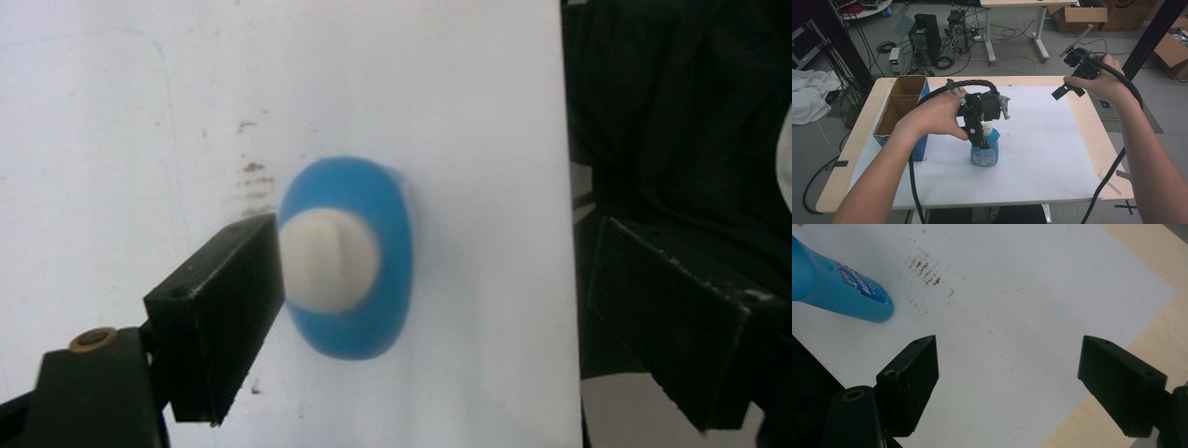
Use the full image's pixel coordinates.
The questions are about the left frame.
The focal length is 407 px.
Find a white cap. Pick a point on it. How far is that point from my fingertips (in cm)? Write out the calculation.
Where the fingertips would meet: at (429, 250), depth ≈ 11.4 cm
White cap: at (329, 260), depth ≈ 11.8 cm
Forward = object depth - fingertip depth = 11.8 - 11.4 = 0.4 cm
Right of the fingertips ≈ -2.9 cm
Down from the fingertips ≈ 0.3 cm
Straight-line distance = √(forward² + right² + down²) = √(0.4² + (-2.9)² + 0.3²) = 2.9 cm
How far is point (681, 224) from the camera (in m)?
0.40
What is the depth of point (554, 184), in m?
0.30
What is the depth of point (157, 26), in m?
0.31
